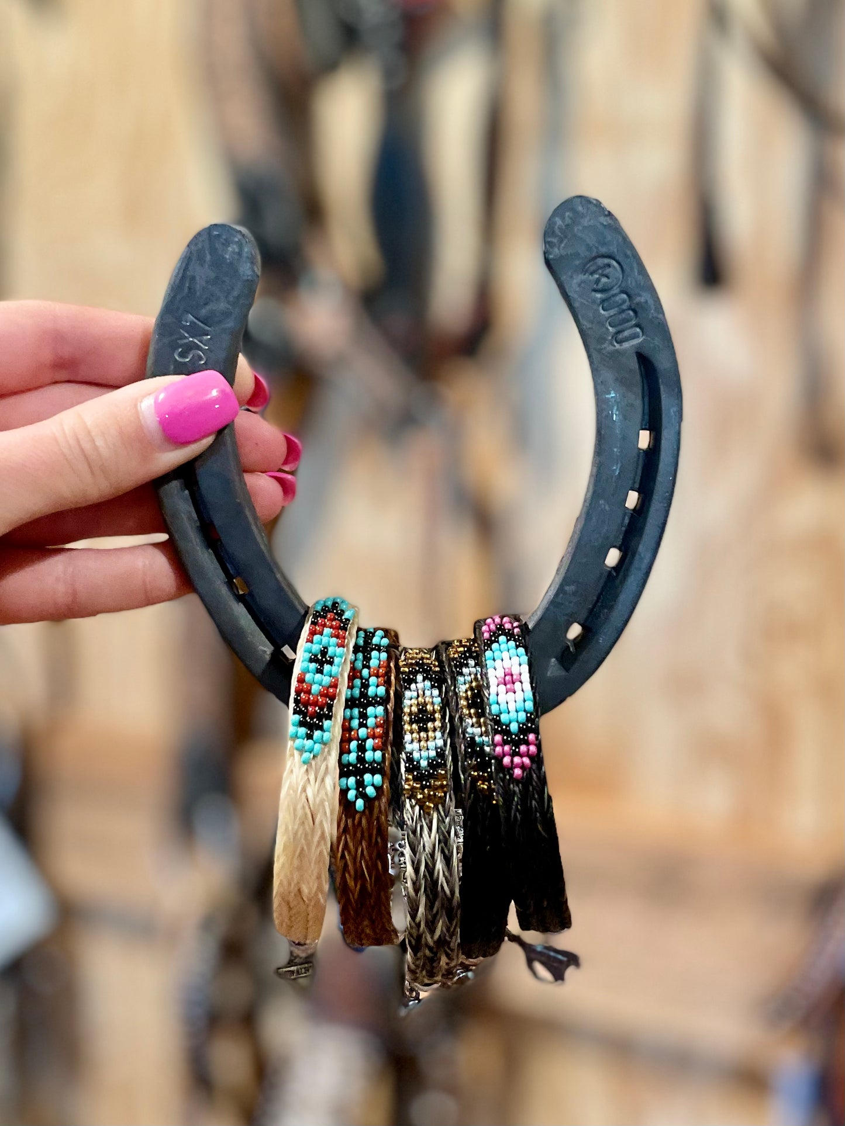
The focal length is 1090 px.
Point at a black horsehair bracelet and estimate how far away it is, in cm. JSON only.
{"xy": [521, 777], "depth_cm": 24.9}
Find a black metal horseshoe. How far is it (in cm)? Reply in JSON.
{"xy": [611, 489], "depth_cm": 26.9}
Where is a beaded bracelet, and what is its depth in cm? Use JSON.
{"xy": [313, 773], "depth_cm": 24.8}
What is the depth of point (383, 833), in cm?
24.9
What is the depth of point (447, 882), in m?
0.250
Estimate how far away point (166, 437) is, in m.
0.262
